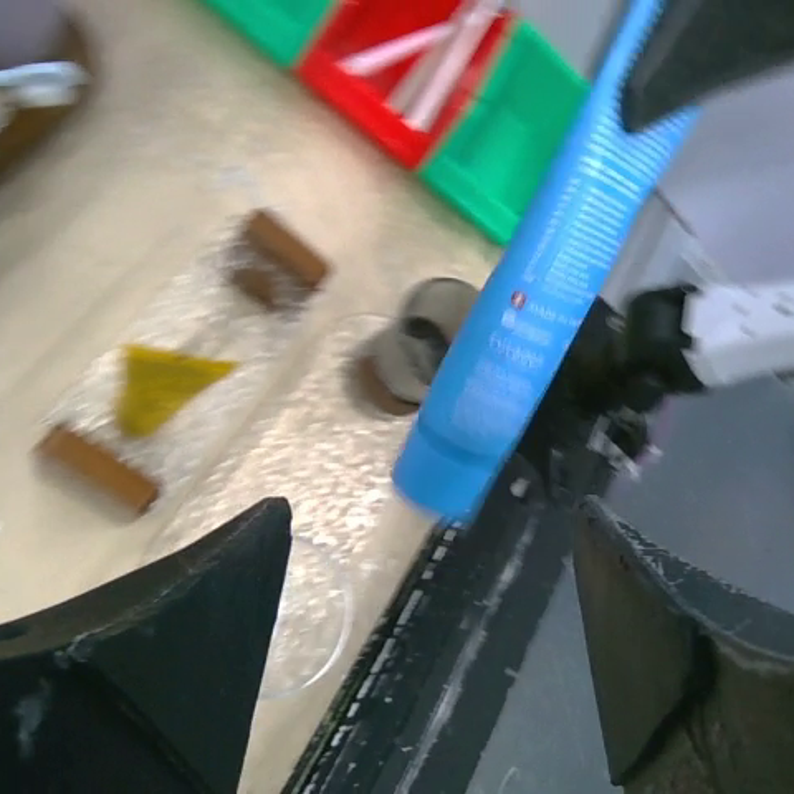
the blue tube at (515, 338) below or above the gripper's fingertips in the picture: Above
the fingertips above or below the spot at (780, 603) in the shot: Above
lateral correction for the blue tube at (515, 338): Right
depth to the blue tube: 0.17 meters
